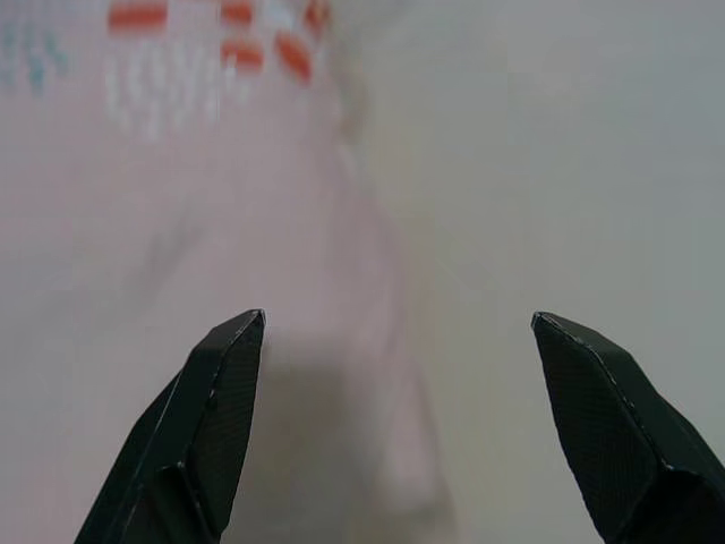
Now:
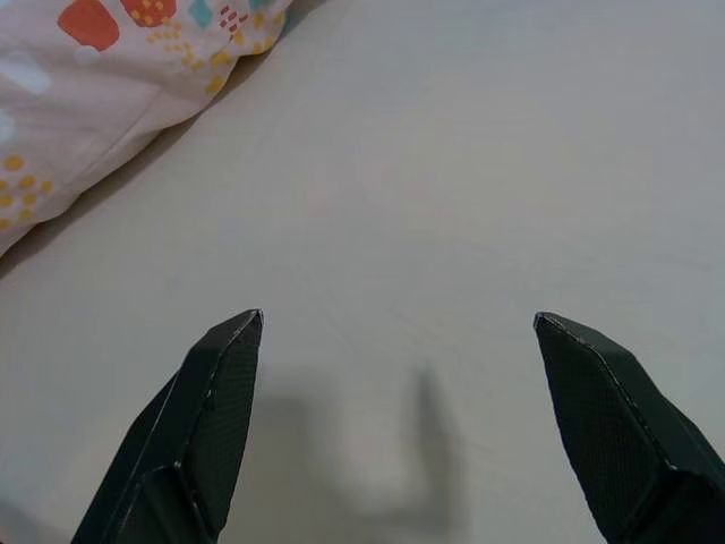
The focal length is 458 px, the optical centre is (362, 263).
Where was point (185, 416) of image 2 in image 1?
on the gripper
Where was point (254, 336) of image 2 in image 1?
on the gripper
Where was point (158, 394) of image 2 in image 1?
on the gripper
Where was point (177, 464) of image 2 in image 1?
on the gripper
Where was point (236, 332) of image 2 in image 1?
on the gripper
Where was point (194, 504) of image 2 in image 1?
on the gripper
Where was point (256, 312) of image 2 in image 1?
on the gripper
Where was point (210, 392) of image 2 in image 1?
on the gripper
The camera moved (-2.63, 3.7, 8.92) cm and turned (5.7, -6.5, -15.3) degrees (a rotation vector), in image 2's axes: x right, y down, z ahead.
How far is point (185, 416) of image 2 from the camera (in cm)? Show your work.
In image 1: it moves with the camera, so can't triangulate
Depth ≈ 7.3 cm
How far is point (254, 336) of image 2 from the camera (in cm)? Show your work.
In image 1: it moves with the camera, so can't triangulate
Depth ≈ 10.6 cm
